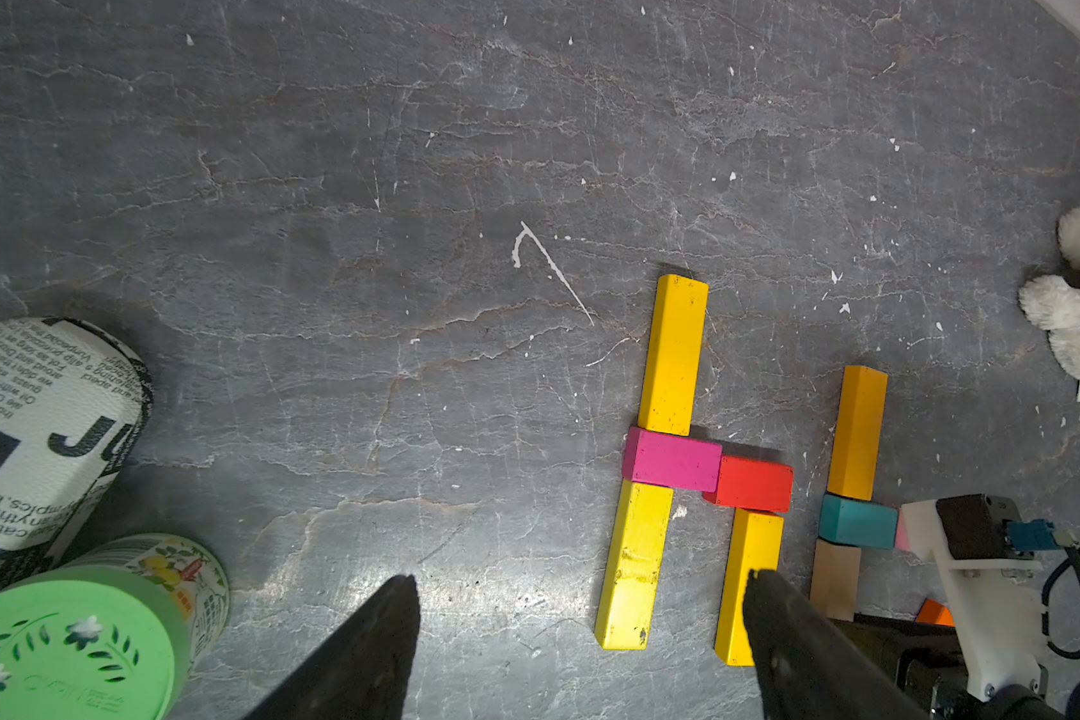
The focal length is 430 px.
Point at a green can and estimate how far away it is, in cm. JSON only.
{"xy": [92, 639], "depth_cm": 14.4}
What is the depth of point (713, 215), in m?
0.29
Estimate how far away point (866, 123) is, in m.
0.34
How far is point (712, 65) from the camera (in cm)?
29.4
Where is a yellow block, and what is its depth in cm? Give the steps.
Position in the image: (863, 394)
Edge pixels: (848, 497), (867, 368)
Size in the image = sqrt((867 - 848)**2 + (497 - 368)**2) = 130 px
Actual size ~ 9.0 cm
Distance = focal length * actual size / size in the image = 430 * 9.0 / 130 = 29.8 cm
